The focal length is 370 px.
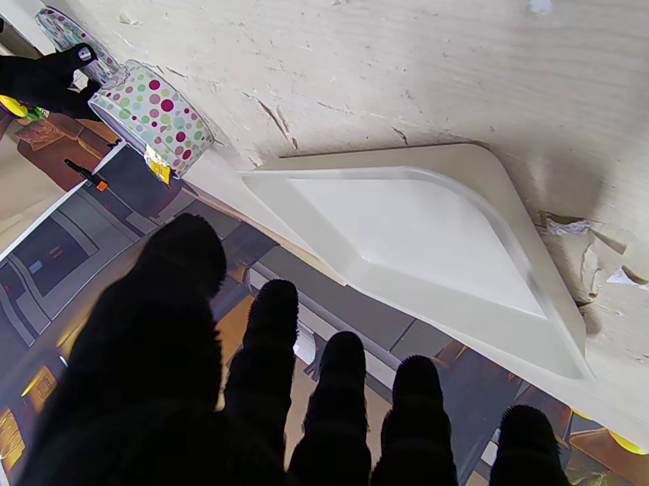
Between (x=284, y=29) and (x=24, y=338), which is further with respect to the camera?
(x=24, y=338)

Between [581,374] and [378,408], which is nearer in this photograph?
[581,374]

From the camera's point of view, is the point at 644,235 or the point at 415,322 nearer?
the point at 644,235

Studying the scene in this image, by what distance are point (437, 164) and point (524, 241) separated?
55 millimetres

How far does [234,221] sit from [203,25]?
1.803 ft

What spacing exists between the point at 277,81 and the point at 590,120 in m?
0.197

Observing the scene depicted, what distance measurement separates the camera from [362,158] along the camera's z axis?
0.234m

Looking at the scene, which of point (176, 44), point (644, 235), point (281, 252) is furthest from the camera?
point (281, 252)

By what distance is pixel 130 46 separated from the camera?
40.3cm

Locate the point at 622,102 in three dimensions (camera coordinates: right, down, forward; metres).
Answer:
(0.106, -0.050, 0.131)

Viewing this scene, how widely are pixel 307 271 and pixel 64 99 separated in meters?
0.441

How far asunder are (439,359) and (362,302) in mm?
149

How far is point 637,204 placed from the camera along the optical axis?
6.32 inches

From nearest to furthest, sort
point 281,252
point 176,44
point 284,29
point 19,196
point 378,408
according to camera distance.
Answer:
point 284,29 → point 176,44 → point 378,408 → point 281,252 → point 19,196

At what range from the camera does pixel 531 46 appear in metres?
0.136

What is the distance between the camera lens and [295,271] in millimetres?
683

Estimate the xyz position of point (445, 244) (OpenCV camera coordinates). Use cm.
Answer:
(9.9, 0.1, 30.2)

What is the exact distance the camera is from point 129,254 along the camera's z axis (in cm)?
85.4

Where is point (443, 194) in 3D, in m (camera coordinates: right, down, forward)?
(0.078, -0.031, 0.242)

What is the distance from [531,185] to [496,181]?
36mm

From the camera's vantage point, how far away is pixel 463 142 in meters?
0.198

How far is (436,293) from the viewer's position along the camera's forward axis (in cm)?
36.9

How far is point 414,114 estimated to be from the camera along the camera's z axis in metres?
0.203
